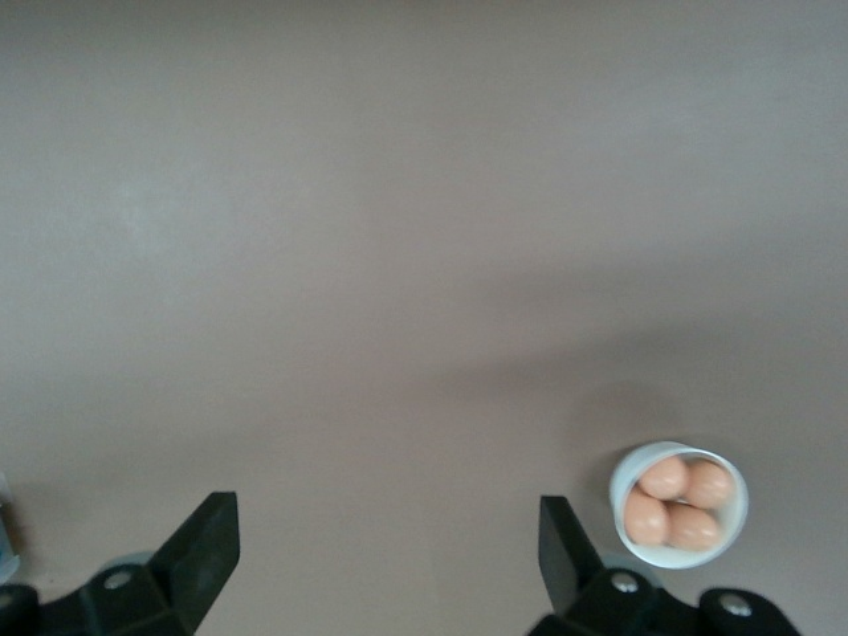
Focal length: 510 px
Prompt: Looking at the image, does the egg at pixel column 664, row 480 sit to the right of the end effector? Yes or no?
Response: Yes

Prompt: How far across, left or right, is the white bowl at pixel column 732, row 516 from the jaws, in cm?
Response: Right by 29.2 cm

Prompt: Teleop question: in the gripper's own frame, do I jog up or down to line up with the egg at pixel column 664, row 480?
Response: Down

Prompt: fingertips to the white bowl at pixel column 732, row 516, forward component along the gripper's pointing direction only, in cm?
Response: ~28.2 cm

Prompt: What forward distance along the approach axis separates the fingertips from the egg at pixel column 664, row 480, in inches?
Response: ~10.6 in

